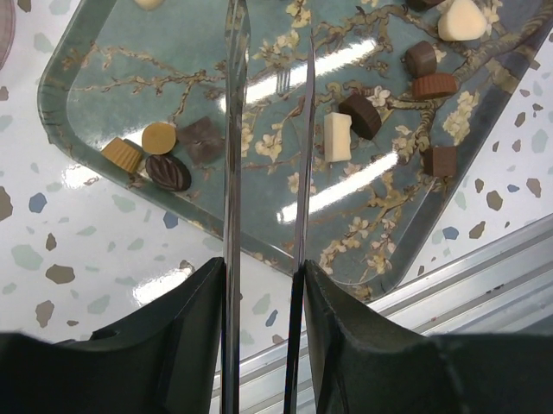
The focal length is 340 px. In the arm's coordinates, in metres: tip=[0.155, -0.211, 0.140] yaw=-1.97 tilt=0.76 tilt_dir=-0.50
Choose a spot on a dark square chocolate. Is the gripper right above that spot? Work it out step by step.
Dark square chocolate: at (441, 159)
Spot straight below the gripper: (254, 227)
Error right in the picture: about 0.146 m
Error up in the picture: about 0.055 m
Picture right, in the arm's axes = (cos(yaw), sin(yaw)) = (cos(-1.97), sin(-1.97)) = (-0.389, -0.921)
Picture up, in the arm's axes = (-sin(yaw), cos(yaw)) = (0.921, -0.389)
Move = error right * picture right + error up * picture up = 0.146 * (-0.389, -0.921) + 0.055 * (0.921, -0.389) = (-0.006, -0.156) m
New position = tip + move = (0.155, -0.211) + (-0.006, -0.156) = (0.149, -0.367) m
Distance to move = sqrt((-0.006)^2 + (-0.156)^2) = 0.156 m
Lined up (within 0.02 m)? 0.156 >= 0.02, so no
